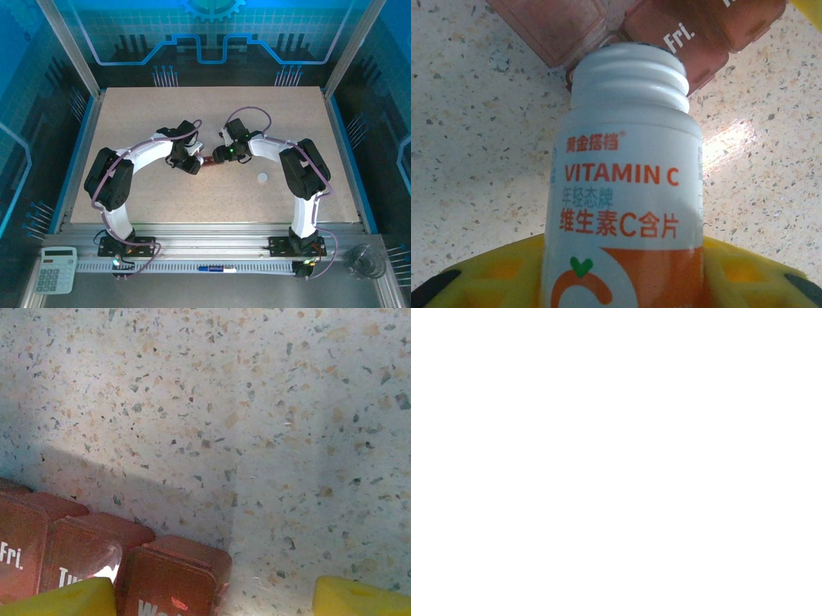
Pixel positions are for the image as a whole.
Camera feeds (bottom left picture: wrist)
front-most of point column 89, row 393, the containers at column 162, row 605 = the containers at column 162, row 605
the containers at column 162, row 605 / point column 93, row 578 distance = 2 centimetres
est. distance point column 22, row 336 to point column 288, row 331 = 11 centimetres
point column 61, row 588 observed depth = 8 centimetres
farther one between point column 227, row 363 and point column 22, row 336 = point column 22, row 336
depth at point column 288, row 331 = 10 centimetres
